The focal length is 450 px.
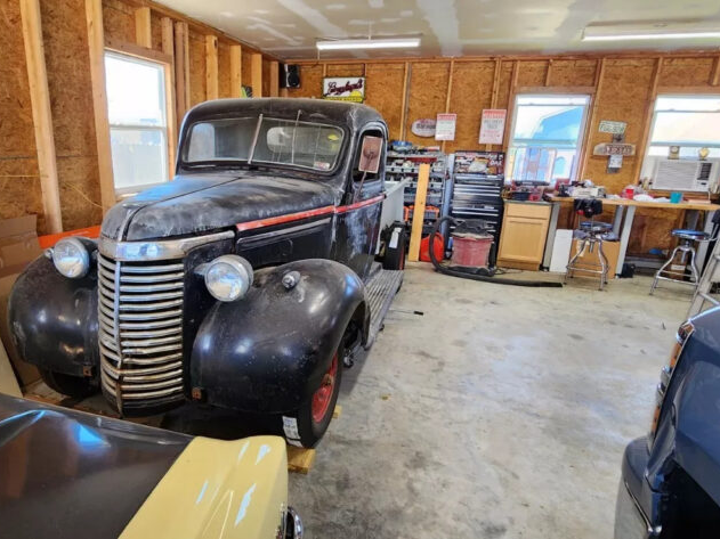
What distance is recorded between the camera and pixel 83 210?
3836mm

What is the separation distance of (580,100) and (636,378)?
5039 millimetres

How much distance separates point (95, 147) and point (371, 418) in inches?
137

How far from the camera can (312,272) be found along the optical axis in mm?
1833

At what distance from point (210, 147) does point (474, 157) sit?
16.5 feet

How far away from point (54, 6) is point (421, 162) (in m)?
4.87

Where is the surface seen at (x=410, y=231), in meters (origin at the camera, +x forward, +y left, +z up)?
(6.55, -0.67, 0.54)

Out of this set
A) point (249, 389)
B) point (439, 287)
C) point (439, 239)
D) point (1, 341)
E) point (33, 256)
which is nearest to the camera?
point (249, 389)

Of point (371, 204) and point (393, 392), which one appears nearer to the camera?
point (393, 392)

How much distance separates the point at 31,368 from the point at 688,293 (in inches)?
263

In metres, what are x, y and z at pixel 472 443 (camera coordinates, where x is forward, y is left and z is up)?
(2.40, -0.56, -0.90)

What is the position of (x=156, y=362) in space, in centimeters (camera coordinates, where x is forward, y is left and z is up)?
(164, 79, -36)

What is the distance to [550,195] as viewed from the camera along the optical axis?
251 inches

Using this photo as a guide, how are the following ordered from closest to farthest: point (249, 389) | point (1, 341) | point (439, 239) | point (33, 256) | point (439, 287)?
point (249, 389)
point (1, 341)
point (33, 256)
point (439, 287)
point (439, 239)

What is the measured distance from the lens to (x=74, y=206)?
12.3 ft

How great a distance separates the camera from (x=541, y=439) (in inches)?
98.8

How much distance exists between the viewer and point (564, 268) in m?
6.29

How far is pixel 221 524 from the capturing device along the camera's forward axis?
641 millimetres

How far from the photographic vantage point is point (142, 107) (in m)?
4.51

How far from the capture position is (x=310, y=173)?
2.71 meters

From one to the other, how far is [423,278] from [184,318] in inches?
168

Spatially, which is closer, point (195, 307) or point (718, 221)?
point (195, 307)

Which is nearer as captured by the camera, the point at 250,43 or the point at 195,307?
the point at 195,307
